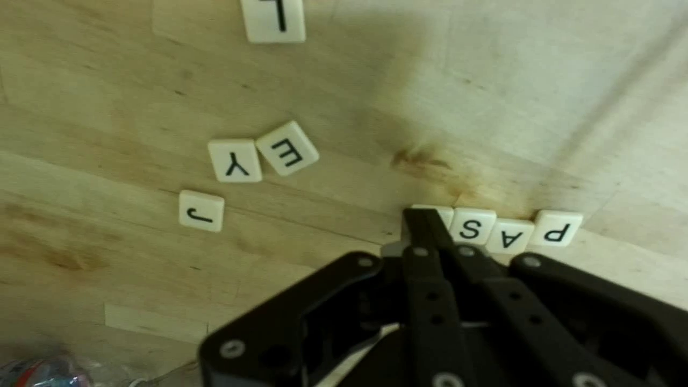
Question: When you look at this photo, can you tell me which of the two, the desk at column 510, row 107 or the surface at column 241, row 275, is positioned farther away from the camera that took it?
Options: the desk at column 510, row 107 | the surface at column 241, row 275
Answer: the surface at column 241, row 275

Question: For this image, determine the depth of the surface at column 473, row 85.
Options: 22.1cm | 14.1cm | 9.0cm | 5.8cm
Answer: 14.1cm

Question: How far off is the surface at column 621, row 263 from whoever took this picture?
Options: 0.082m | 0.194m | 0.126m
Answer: 0.194m

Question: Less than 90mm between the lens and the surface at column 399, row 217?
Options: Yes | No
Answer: No

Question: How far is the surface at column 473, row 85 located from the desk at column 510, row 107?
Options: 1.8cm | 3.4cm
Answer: 1.8cm

